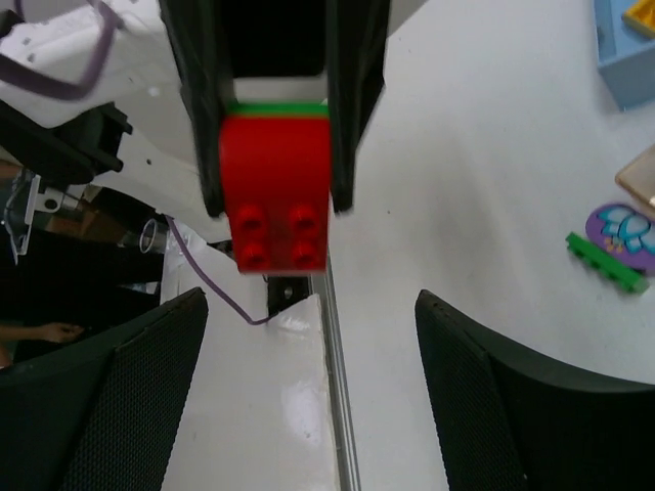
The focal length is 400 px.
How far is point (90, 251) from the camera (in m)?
1.682
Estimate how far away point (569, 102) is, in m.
0.409
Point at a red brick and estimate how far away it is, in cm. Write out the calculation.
Location: (276, 195)
Endpoints: (275, 103), (275, 272)
Size in the image = 272 - 103 = 169 px
True size: about 5.4 cm
Distance from the camera = focal length * true size / size in the image = 400 * 5.4 / 169 = 12.8 cm
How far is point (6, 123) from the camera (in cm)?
31.7
